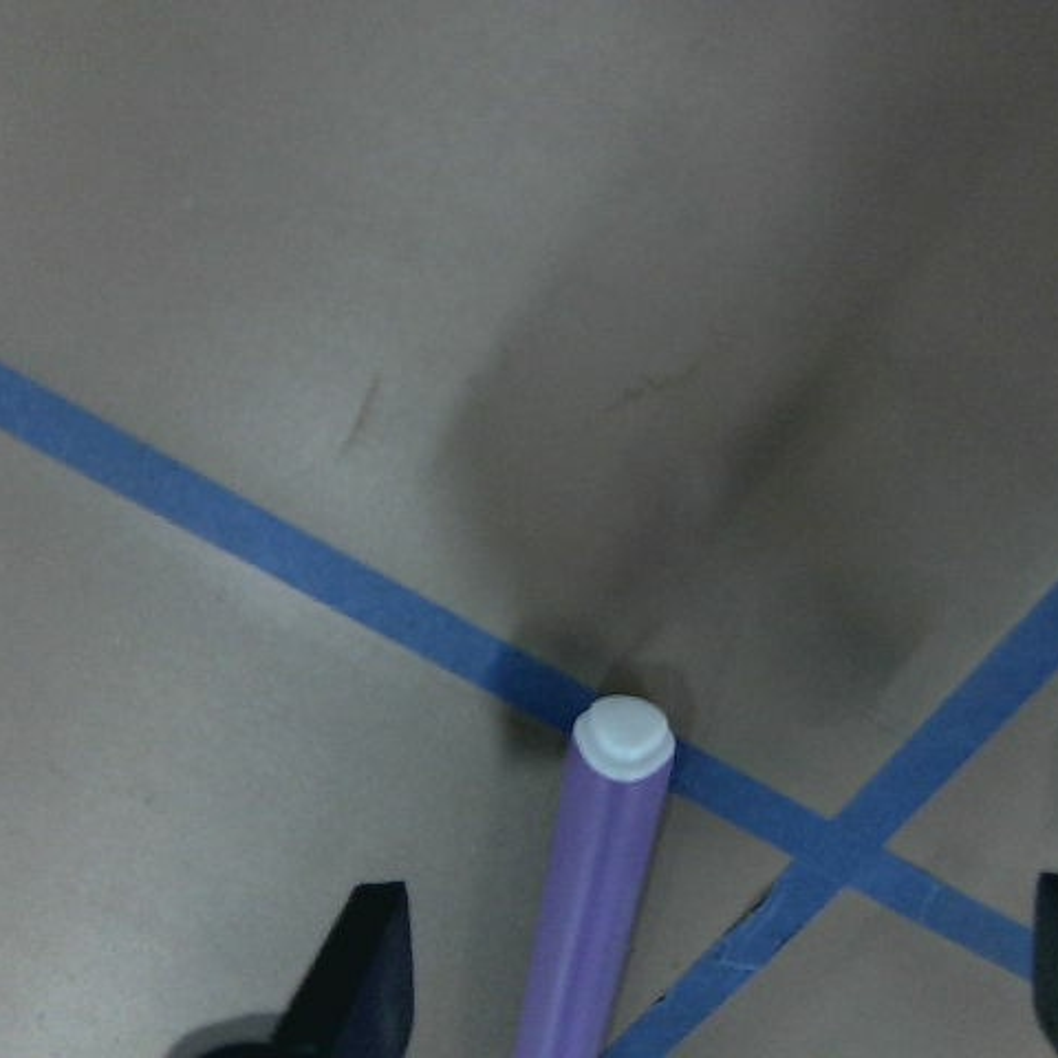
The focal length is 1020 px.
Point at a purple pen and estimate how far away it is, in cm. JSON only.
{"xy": [622, 743], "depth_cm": 15.2}
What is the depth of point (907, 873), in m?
0.17
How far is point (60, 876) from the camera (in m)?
0.19
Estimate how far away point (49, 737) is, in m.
0.17
